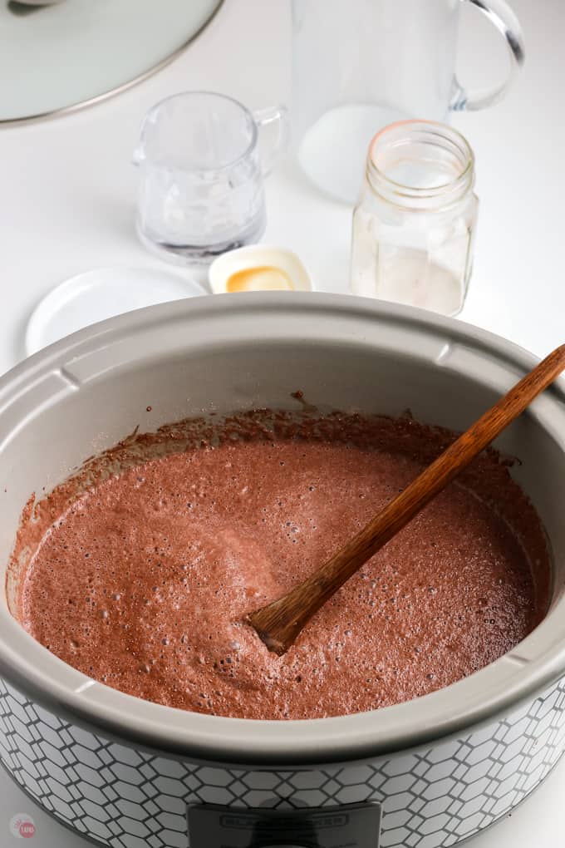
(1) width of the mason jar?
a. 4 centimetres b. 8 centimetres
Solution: b
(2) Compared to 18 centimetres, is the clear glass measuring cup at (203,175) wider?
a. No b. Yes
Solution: a
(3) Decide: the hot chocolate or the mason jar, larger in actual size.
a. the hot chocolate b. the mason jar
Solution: a
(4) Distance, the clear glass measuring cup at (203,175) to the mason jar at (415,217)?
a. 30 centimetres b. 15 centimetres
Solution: b
